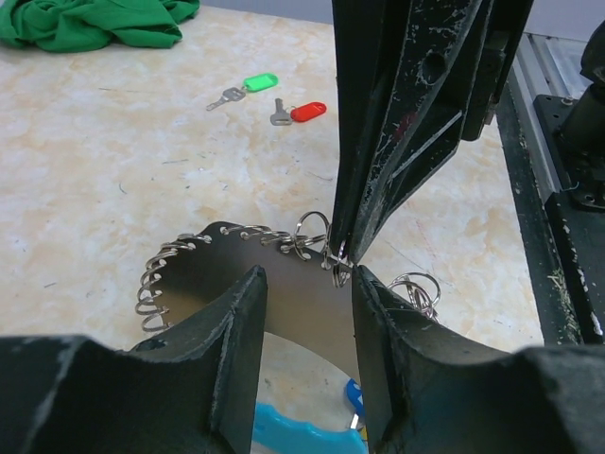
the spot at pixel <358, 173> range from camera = 14.1 cm
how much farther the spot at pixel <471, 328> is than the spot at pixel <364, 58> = 14.0 cm
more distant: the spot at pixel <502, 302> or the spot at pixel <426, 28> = the spot at pixel <502, 302>
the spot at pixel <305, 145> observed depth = 38.9 cm
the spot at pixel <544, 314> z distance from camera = 29.7 cm
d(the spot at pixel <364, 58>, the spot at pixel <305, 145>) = 26.3 cm
